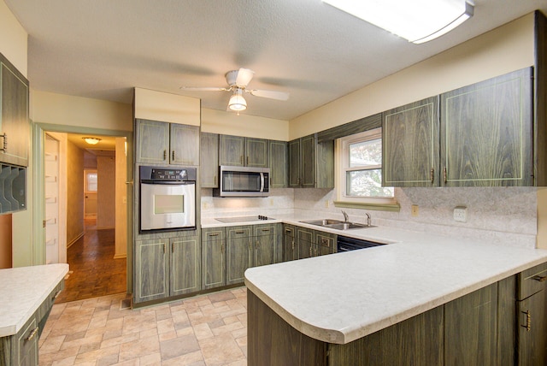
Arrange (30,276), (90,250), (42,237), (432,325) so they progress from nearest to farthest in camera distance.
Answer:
(432,325) → (30,276) → (42,237) → (90,250)

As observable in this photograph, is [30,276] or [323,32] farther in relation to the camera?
[323,32]

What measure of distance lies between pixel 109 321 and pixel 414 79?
375 cm

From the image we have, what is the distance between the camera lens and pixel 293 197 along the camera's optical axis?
15.0 ft

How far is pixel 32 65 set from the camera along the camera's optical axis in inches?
91.3

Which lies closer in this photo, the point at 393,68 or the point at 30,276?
the point at 30,276

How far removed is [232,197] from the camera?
3959 mm

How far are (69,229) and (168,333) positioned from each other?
5.07 metres

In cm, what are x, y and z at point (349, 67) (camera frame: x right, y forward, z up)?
(71, 241, 108)

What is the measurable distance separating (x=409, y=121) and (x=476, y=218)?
3.19 ft

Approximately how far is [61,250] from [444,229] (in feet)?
17.8

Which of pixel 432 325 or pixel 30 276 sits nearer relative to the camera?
pixel 432 325

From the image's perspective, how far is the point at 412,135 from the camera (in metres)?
2.29

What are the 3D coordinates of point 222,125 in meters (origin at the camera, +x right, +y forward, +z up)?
(-0.74, 3.75, 0.84)

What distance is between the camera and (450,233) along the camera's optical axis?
2248 mm

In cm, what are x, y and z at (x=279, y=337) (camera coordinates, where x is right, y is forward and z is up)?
(2, 102, -61)

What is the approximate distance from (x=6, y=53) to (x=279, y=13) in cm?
169

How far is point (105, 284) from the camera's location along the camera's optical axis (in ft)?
11.9

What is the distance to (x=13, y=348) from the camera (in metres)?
1.01

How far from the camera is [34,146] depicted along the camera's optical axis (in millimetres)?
2898

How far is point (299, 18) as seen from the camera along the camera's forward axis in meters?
1.71

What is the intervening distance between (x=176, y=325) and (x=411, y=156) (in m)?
2.73

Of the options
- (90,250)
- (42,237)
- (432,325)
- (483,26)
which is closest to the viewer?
(432,325)
